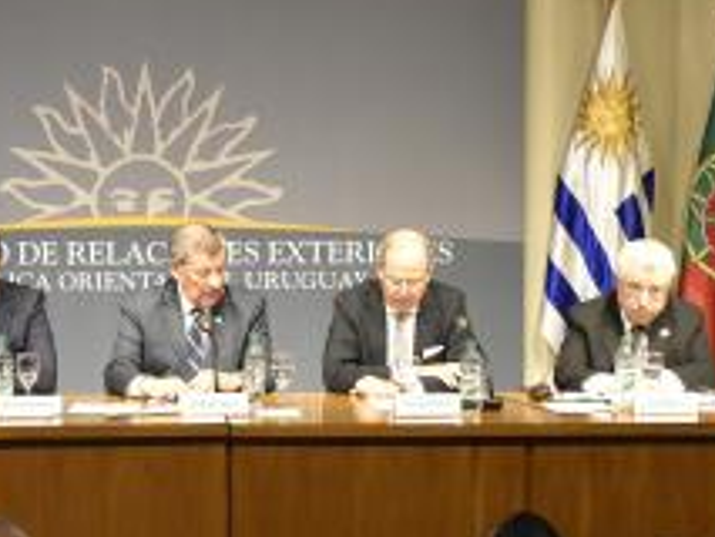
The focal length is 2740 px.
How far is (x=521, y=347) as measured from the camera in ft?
31.5

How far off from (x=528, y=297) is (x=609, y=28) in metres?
0.98

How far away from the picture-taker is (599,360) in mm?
7592

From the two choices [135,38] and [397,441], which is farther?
[135,38]

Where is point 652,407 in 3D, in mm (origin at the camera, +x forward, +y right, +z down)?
(6919, 745, 351)

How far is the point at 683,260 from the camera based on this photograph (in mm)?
9871

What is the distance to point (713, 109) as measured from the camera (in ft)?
32.1

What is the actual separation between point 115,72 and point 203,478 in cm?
294

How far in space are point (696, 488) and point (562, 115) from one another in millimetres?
3056

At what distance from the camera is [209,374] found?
23.2 ft

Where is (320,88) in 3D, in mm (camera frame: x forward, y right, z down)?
(9484, -128, -620)

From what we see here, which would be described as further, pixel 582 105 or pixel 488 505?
pixel 582 105

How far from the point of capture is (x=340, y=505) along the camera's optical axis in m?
6.74

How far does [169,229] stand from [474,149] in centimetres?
110

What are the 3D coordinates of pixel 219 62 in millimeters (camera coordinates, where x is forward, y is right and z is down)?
(9409, -472, -708)

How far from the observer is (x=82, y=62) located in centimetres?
934

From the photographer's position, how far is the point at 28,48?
9.32m

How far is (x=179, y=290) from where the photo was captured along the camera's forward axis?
297 inches

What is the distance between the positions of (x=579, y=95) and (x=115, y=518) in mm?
3528

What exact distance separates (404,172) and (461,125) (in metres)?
0.26
